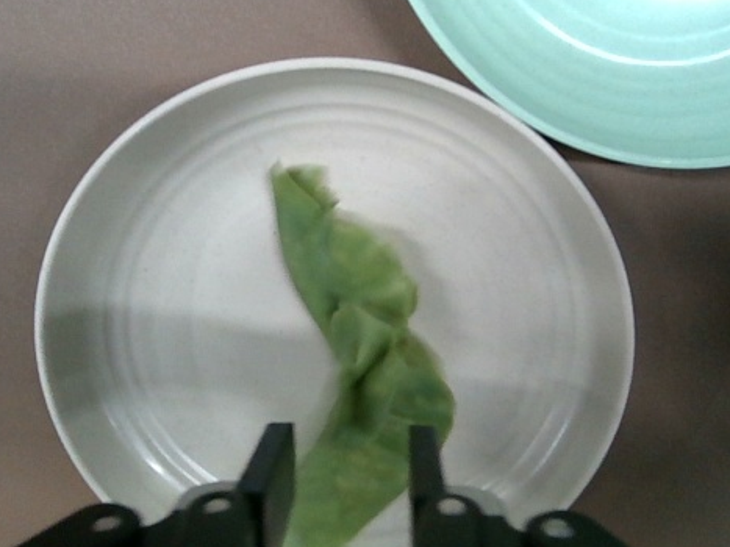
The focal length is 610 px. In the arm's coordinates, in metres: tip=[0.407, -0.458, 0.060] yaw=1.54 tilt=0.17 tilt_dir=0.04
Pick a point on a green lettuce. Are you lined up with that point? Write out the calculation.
Green lettuce: at (360, 336)
Going straight down, the gripper lands at: (356, 386)
Gap right in the image: about 0.002 m
Gap up in the image: about 0.020 m
Image right, in the arm's axes = (cos(yaw), sin(yaw)) = (cos(1.54), sin(1.54)) = (0.031, 1.000)
Image up, in the arm's axes = (-sin(yaw), cos(yaw)) = (-1.000, 0.031)
Move = gap right * image right + gap up * image up = 0.002 * (0.031, 1.000) + 0.020 * (-1.000, 0.031) = (-0.020, 0.003) m
Target = tip + move = (0.407, -0.458) + (-0.020, 0.003) = (0.387, -0.455) m
Length of the move = sqrt((-0.020)^2 + 0.003^2) = 0.02022 m
Lined up (within 0.02 m)? 0.02022 >= 0.02, so no
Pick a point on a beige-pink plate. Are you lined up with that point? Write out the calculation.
Beige-pink plate: at (147, 336)
Going straight down, the gripper lands at: (356, 386)
Gap right in the image: about -0.074 m
Gap up in the image: about 0.019 m
Image right, in the arm's axes = (cos(yaw), sin(yaw)) = (cos(1.54), sin(1.54)) = (0.031, 1.000)
Image up, in the arm's axes = (-sin(yaw), cos(yaw)) = (-1.000, 0.031)
Move = gap right * image right + gap up * image up = -0.074 * (0.031, 1.000) + 0.019 * (-1.000, 0.031) = (-0.021, -0.073) m
Target = tip + move = (0.407, -0.458) + (-0.021, -0.073) = (0.386, -0.531) m
Length of the move = sqrt((-0.021)^2 + (-0.073)^2) = 0.076 m
Lined up (within 0.02 m)? 0.076 >= 0.02, so no
